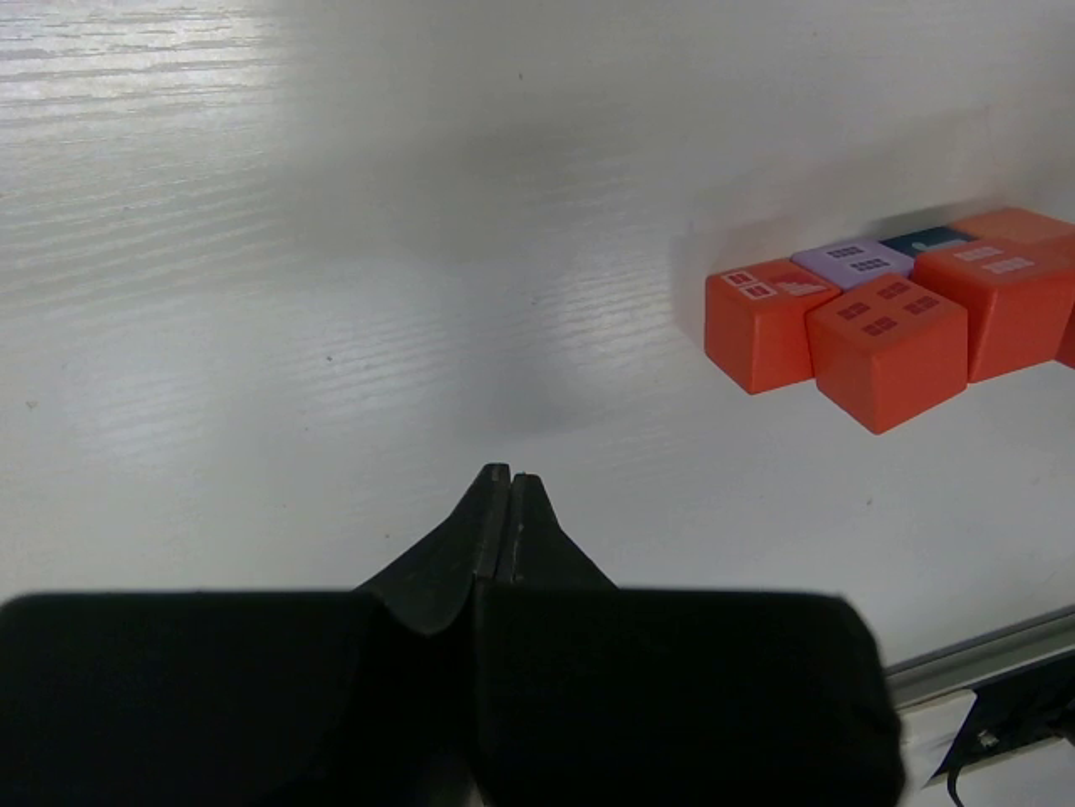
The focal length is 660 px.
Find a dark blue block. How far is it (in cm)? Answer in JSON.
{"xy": [938, 234], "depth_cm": 22.2}
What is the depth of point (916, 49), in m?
0.19
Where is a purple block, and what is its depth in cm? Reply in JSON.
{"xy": [849, 264], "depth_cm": 20.6}
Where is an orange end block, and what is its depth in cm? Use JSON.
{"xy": [1013, 286], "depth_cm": 17.1}
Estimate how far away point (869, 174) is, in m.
0.21
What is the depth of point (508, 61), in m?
0.17
